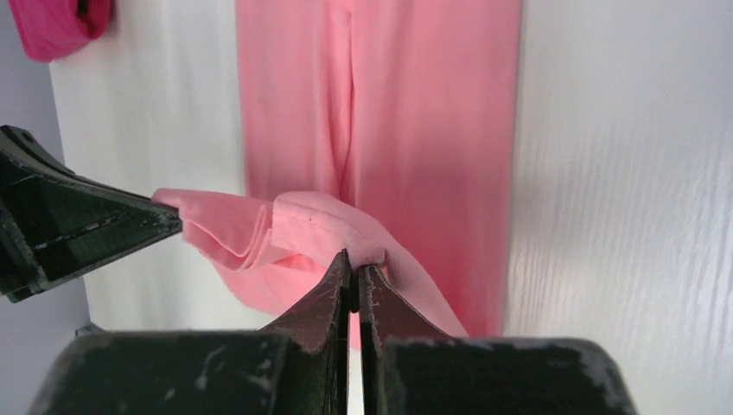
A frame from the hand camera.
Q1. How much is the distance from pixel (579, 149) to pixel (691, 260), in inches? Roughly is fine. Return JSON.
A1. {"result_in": 3}

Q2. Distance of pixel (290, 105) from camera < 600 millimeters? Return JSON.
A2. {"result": true}

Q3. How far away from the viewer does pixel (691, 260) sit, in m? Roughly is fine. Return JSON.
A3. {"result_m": 0.16}

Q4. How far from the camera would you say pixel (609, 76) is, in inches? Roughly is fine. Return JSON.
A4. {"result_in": 7}

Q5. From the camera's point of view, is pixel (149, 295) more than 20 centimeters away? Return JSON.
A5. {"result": true}

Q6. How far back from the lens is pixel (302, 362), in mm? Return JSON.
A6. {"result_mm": 39}

